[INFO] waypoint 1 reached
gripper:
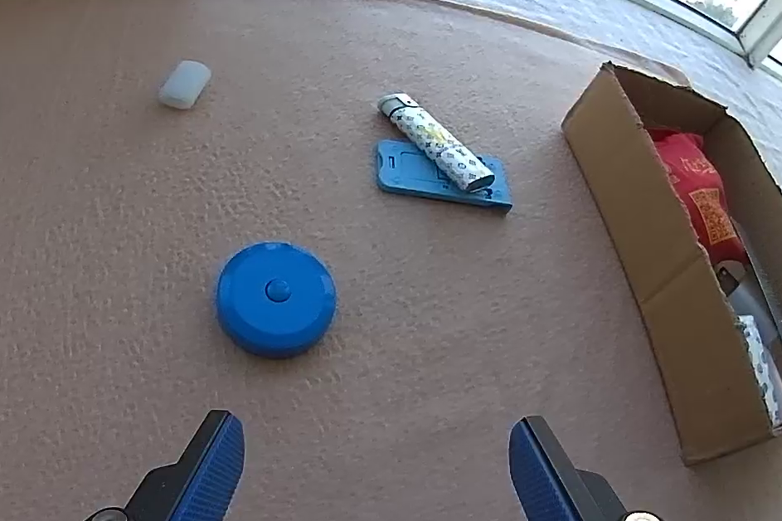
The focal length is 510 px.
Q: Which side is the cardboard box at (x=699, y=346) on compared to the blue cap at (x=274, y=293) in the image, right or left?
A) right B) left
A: A) right
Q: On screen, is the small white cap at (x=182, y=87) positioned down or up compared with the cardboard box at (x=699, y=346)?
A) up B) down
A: A) up
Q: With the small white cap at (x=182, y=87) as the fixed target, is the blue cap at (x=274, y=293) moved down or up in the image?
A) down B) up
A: B) up
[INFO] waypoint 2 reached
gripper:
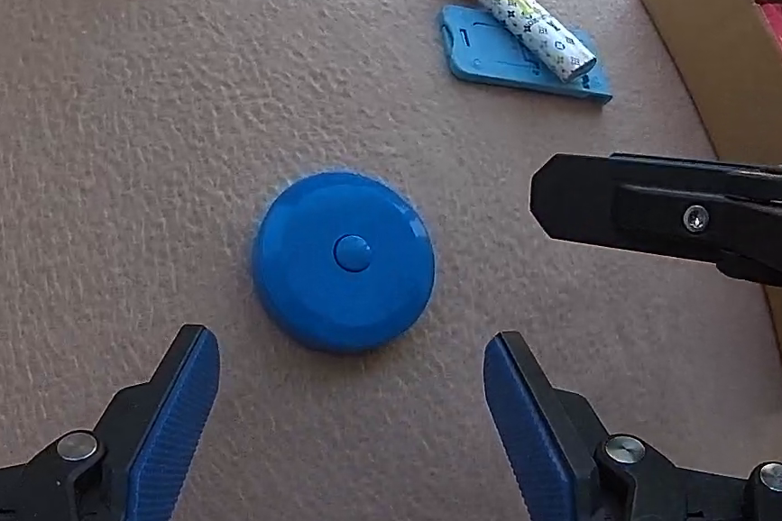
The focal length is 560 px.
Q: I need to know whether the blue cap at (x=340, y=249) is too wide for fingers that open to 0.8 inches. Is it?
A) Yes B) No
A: A) Yes
